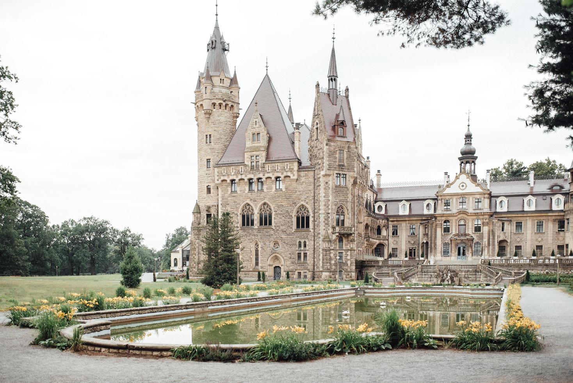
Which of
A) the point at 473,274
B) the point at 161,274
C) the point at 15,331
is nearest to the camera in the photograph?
the point at 15,331

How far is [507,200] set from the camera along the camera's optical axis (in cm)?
6072

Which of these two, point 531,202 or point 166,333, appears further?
point 531,202

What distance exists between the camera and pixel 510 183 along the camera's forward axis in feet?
208

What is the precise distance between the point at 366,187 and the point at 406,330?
4965 centimetres

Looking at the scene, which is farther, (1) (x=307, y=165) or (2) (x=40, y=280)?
(1) (x=307, y=165)

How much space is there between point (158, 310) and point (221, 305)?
3.60 metres

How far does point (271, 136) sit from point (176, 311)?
36310 mm

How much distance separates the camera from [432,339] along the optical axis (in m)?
11.6

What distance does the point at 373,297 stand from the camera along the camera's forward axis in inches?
1313

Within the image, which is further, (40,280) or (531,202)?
(531,202)

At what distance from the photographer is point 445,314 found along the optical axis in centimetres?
2267

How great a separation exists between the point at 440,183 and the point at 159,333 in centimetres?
5981

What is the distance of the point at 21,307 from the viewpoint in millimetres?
16359

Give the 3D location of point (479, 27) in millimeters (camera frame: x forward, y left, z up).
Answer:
(10875, -4195, 3543)

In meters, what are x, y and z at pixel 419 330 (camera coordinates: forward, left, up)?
(11.52, -3.05, -3.18)

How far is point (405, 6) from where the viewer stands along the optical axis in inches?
416

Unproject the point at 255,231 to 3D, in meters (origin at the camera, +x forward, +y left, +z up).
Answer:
(53.16, 3.33, -4.28)

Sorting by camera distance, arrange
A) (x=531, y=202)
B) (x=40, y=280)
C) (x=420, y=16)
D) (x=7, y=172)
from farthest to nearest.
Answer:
1. (x=531, y=202)
2. (x=40, y=280)
3. (x=7, y=172)
4. (x=420, y=16)

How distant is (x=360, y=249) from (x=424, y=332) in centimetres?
4397

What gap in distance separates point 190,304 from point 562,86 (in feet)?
51.9

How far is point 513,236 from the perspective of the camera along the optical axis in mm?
59938

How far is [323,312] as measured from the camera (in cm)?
2325
